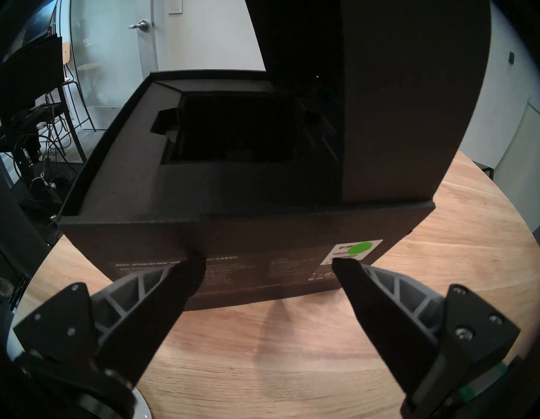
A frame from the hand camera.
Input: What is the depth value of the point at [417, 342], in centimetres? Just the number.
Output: 4.8
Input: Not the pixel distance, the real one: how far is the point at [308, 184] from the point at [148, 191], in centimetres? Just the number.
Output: 8.2
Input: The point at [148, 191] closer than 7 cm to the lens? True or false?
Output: False
